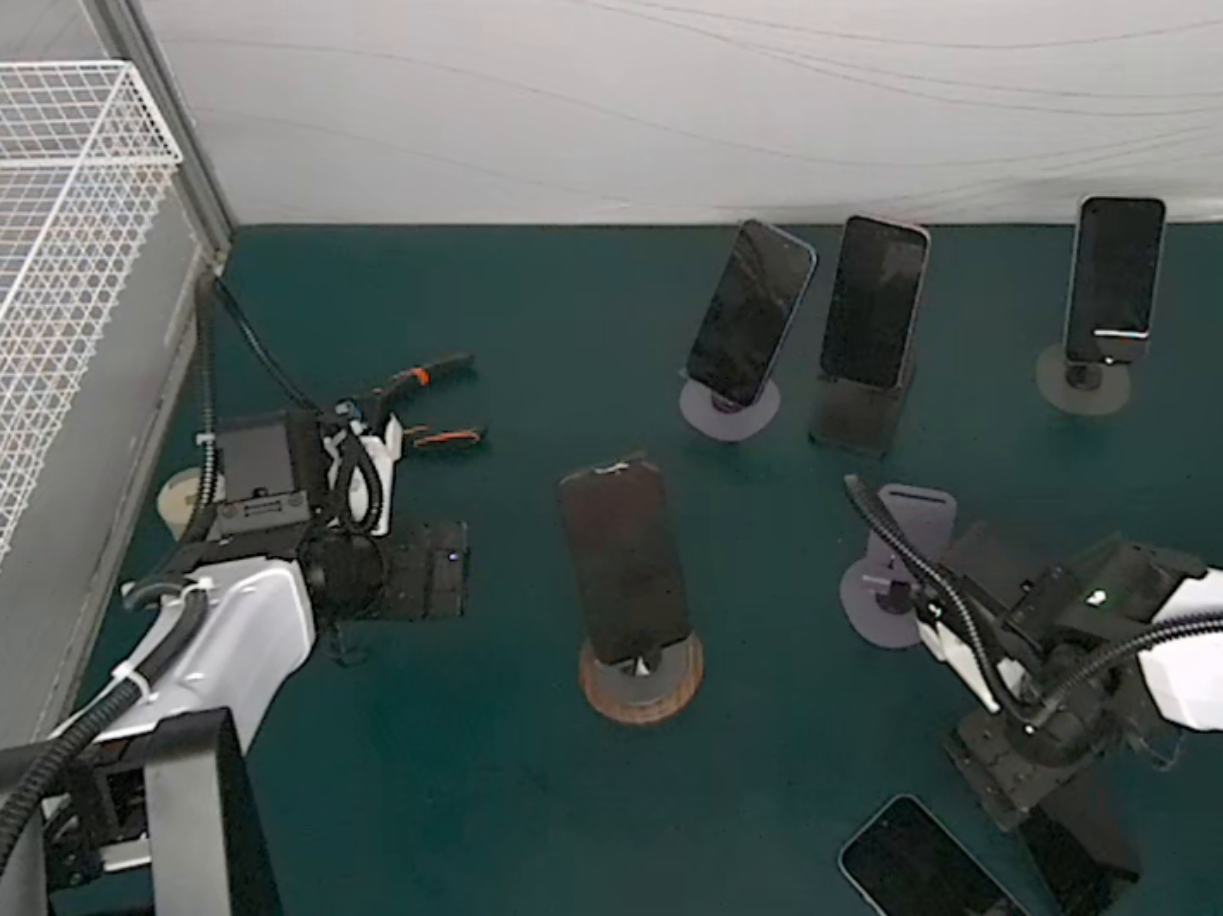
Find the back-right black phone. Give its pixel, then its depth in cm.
(1111, 224), 103.4 cm
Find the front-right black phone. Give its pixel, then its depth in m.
(898, 854), 0.849 m
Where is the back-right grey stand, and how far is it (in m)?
(1077, 386), 1.129 m
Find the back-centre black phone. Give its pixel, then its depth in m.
(874, 314), 1.033 m
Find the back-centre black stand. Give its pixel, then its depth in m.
(846, 414), 1.106 m
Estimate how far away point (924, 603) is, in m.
0.715
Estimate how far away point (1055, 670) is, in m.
0.626
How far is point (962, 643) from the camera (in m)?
0.707
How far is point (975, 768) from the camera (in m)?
0.776
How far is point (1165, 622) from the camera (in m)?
0.605
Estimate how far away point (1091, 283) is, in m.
1.043
